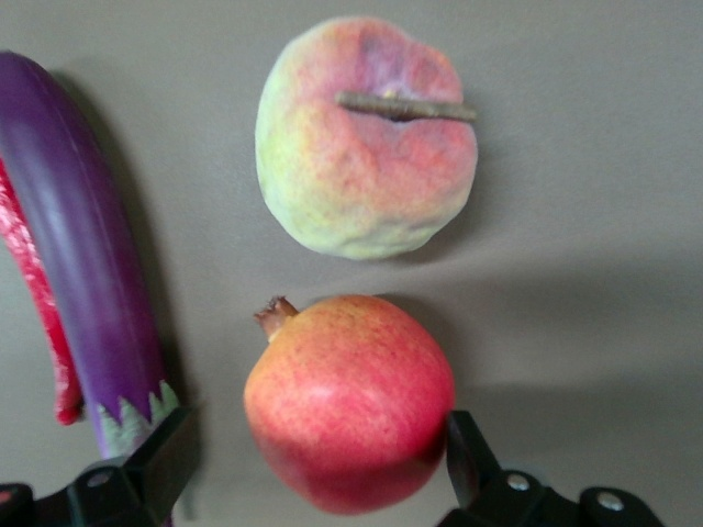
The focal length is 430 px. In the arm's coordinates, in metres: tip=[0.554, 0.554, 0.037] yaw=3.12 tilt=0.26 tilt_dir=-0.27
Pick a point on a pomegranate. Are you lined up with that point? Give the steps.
Pomegranate: pixel (349, 387)
Going straight down, the gripper lands at: (326, 419)
Error right in the image ~ 0.017 m
Error up in the image ~ 0.023 m
Image right, in the arm's axes = (cos(yaw), sin(yaw)) = (cos(3.12), sin(3.12)) = (-1.000, 0.022)
Image up, in the arm's axes = (-sin(yaw), cos(yaw)) = (-0.022, -1.000)
Move = error right * image right + error up * image up = 0.017 * (-1.000, 0.022) + 0.023 * (-0.022, -1.000) = (-0.018, -0.023) m
Goal = tip + move = (0.554, 0.554) + (-0.018, -0.023) = (0.536, 0.531) m
Length of the move = sqrt((-0.018)**2 + (-0.023)**2) = 0.029 m
Lined up (within 0.02 m)? 0.029 >= 0.02, so no
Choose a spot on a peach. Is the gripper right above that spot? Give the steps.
Peach: pixel (363, 186)
Going straight down, the gripper lands at: (326, 419)
Error right in the image ~ 0.023 m
Error up in the image ~ 0.084 m
Image right, in the arm's axes = (cos(yaw), sin(yaw)) = (cos(3.12), sin(3.12)) = (-1.000, 0.022)
Image up, in the arm's axes = (-sin(yaw), cos(yaw)) = (-0.022, -1.000)
Move = error right * image right + error up * image up = 0.023 * (-1.000, 0.022) + 0.084 * (-0.022, -1.000) = (-0.025, -0.083) m
Goal = tip + move = (0.554, 0.554) + (-0.025, -0.083) = (0.529, 0.471) m
Length of the move = sqrt((-0.025)**2 + (-0.083)**2) = 0.087 m
Lined up (within 0.02 m)? 0.087 >= 0.02, so no
